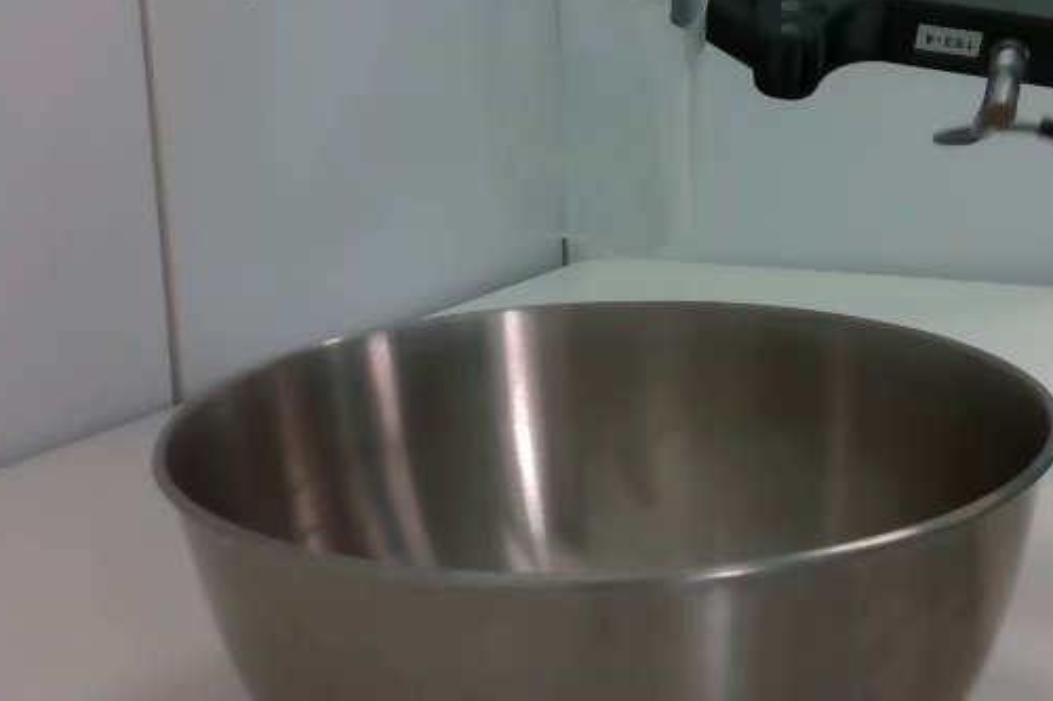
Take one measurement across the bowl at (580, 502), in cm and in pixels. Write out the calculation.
Actual size ≈ 17.9 cm
Edges: (171, 502), (1030, 502)
Apparent size = 1030 - 171 = 859 px
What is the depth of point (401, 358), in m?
0.418
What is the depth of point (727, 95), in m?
0.922
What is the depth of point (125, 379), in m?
0.638
